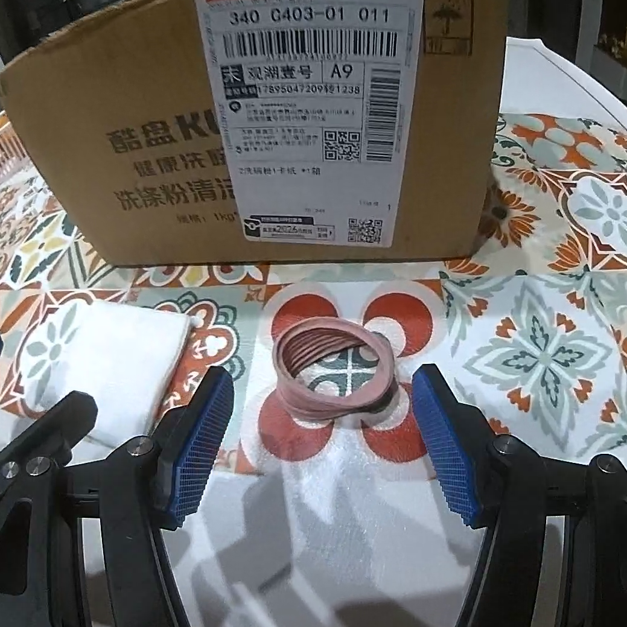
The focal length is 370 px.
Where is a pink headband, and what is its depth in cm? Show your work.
Location: (314, 338)
Opposite edges: (276, 373), (394, 361)
Size in pixels = √((394 - 276)² + (373 - 361)²) = 119 px
Physical size ≈ 4.6 cm
Depth = focal length × physical size / size in pixels = 370 × 4.6 / 119 = 14.3 cm
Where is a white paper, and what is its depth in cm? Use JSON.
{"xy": [310, 55], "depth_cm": 11.0}
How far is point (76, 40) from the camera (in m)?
0.100
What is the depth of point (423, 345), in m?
0.161
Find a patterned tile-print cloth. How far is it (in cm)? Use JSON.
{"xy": [598, 322], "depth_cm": 15.0}
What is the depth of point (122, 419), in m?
0.150
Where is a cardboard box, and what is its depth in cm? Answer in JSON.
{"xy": [112, 96], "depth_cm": 12.2}
